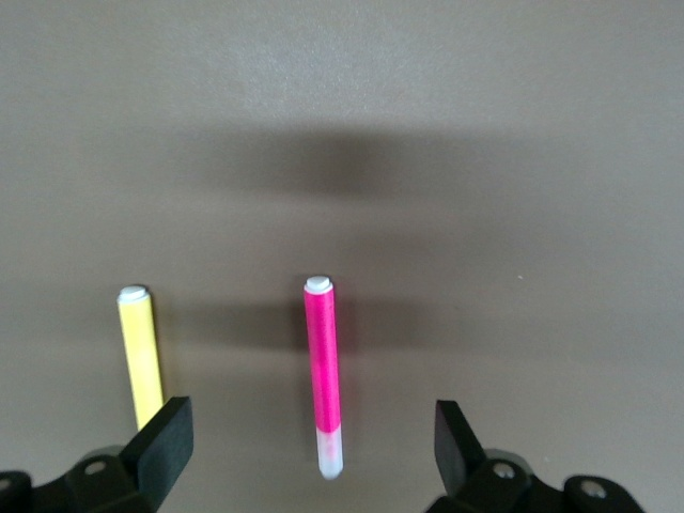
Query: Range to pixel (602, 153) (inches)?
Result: Roughly 8.2 in from the viewpoint.
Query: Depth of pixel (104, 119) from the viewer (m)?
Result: About 0.202 m from the camera.
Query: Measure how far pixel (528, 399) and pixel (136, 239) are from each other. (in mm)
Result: I'd say 247 mm.
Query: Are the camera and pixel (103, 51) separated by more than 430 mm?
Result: no
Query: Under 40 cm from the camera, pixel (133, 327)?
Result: yes
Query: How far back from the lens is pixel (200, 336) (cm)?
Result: It's 24.0 cm away.
